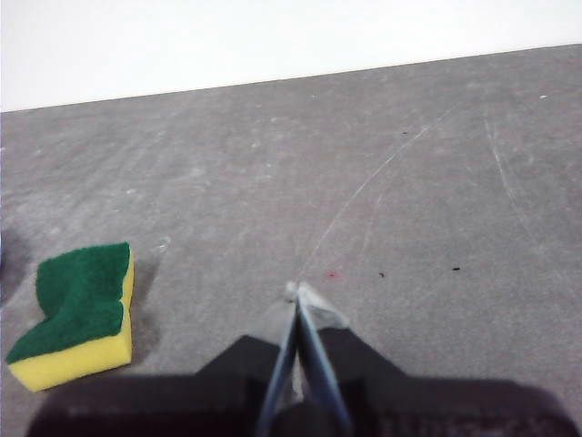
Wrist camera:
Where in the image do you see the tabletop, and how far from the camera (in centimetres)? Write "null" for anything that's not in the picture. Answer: (382, 174), 42 centimeters
